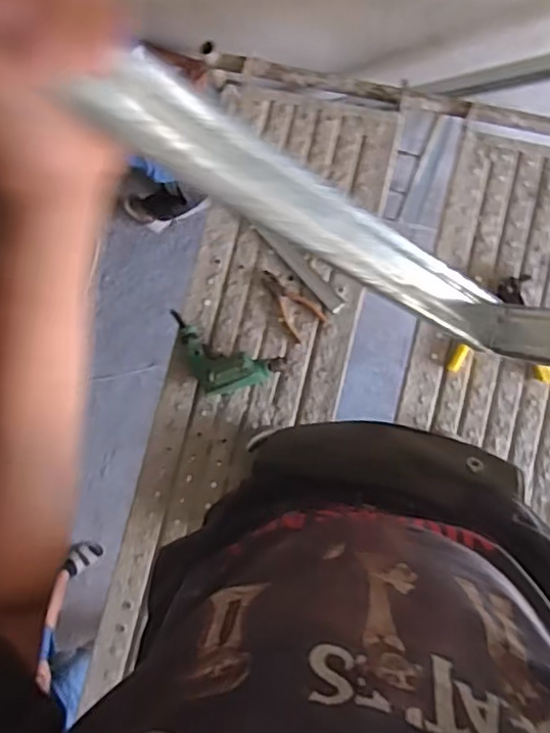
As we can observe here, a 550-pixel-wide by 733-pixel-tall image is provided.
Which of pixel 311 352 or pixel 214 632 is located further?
pixel 311 352

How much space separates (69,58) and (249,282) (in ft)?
4.235

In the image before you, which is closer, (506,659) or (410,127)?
(506,659)

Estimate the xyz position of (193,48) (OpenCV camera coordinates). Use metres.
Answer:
(-0.238, -0.931, 1.851)

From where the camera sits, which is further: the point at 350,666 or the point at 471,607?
the point at 471,607

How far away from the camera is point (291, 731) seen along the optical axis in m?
0.276

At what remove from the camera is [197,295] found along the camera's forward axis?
60.72 inches

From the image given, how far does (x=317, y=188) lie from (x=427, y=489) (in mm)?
334

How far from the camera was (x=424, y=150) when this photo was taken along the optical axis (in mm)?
1861

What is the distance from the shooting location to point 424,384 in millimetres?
1504

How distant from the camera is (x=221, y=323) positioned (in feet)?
5.047

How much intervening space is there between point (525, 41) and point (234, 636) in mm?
1923

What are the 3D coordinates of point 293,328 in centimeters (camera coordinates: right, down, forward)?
(4.4, -8.9, 150.7)

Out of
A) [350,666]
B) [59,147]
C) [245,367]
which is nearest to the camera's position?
[59,147]

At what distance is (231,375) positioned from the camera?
4.926 ft

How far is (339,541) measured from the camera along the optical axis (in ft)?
1.463

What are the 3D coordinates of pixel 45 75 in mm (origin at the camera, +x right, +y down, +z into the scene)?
(-82, -104, 227)

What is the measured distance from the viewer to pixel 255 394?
151.5 cm

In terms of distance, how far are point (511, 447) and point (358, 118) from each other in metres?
0.846

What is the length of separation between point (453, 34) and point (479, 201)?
0.596 meters

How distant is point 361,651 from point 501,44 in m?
1.907

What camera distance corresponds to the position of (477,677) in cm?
33.8

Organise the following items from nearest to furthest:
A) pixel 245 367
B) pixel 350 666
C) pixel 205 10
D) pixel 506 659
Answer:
pixel 350 666 < pixel 506 659 < pixel 245 367 < pixel 205 10
